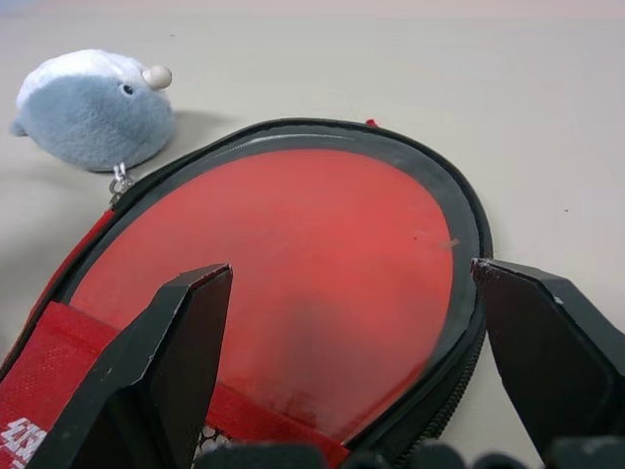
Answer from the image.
depth reading for the spot at (136, 269) (mm) ... 182
Euclidean distance the spot at (198, 430) to the spot at (437, 350) (mm) ... 81
more remote of the spot at (437, 350) and the spot at (198, 430) ... spot at (437, 350)
closest between the spot at (143, 314) and the spot at (117, 77) ... spot at (143, 314)
which farther the spot at (104, 151) or the spot at (93, 243) ... spot at (104, 151)
